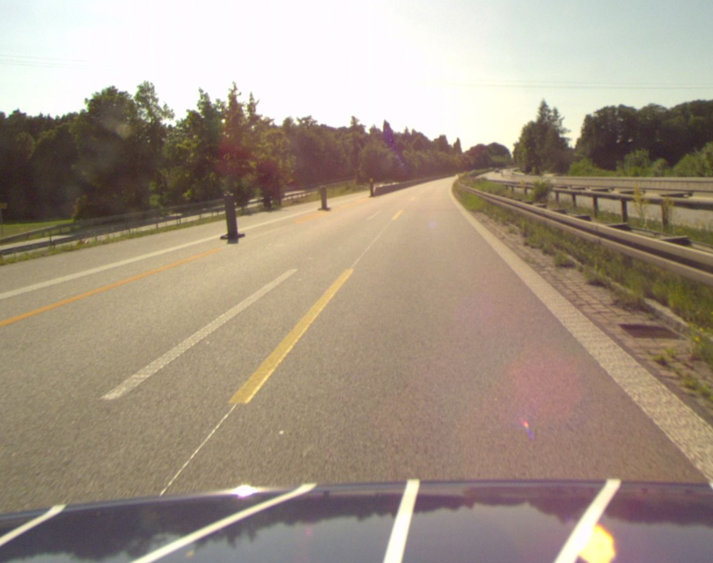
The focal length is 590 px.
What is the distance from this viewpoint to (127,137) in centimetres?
6090

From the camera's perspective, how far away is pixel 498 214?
823 inches

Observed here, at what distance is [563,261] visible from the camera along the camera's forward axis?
975 cm

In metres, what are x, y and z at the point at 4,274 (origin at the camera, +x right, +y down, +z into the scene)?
(-6.72, -0.24, 12.30)

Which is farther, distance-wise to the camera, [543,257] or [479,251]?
[479,251]

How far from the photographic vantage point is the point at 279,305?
26.8ft

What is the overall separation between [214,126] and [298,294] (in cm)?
2868

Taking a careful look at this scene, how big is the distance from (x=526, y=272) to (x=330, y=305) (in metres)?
3.84

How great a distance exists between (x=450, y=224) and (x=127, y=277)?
11.5 m

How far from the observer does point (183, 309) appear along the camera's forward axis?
27.1 ft

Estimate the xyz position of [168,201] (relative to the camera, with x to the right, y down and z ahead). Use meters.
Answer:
(-22.75, -10.09, 74.33)

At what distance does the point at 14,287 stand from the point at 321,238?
7679 millimetres

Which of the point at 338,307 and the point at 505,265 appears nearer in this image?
the point at 338,307

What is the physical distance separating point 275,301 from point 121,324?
1.94 meters

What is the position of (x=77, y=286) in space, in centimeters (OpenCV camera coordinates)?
(-456, 0, 1045)

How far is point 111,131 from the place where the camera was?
58.9m

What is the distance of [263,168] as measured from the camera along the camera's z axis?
45209mm

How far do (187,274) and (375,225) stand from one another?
980 cm

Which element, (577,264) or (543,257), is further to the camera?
(543,257)

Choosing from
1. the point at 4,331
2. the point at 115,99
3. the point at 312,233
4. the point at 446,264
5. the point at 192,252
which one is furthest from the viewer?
the point at 115,99

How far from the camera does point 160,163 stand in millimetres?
63676

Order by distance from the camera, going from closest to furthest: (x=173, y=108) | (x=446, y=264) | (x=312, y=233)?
1. (x=446, y=264)
2. (x=312, y=233)
3. (x=173, y=108)

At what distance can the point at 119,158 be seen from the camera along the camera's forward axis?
2414 inches
